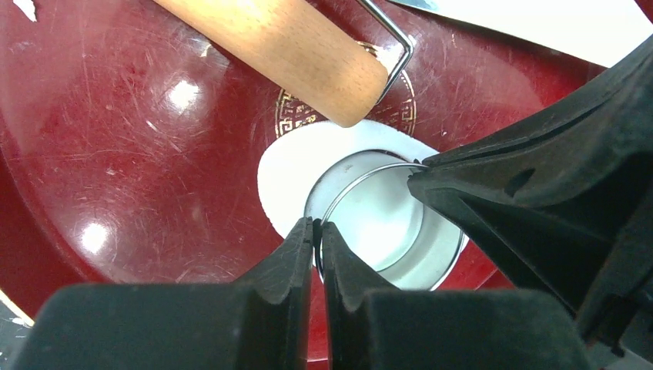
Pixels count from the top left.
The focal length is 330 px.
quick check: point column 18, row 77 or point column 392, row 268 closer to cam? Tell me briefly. Point column 18, row 77 sits closer.
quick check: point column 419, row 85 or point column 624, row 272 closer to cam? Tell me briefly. Point column 624, row 272 sits closer.
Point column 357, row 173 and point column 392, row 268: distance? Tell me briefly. Close to 58 mm.
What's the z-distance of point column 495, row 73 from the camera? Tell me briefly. 168 mm, roughly.
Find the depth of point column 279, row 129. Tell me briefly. Looks like 150 mm.
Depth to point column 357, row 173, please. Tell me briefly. It's about 158 mm away.
